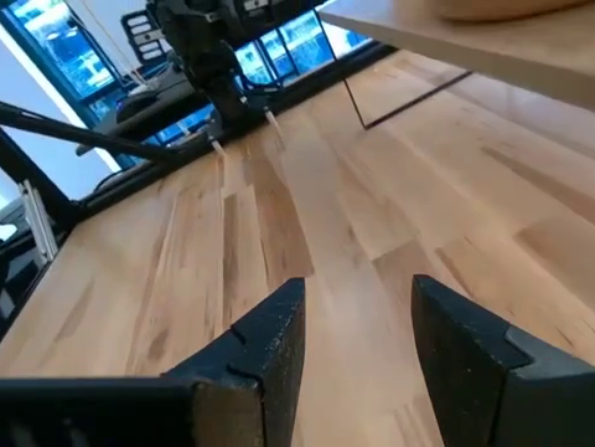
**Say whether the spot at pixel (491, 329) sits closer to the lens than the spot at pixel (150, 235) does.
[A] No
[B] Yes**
B

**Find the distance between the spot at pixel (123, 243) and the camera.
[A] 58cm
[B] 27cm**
A

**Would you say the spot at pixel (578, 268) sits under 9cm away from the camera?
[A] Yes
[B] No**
B

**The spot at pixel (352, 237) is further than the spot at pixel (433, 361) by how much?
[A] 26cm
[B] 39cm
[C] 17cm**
A

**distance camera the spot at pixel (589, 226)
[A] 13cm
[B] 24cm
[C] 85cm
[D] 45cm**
B

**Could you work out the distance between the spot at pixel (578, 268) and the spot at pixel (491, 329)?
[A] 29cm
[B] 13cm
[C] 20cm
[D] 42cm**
C

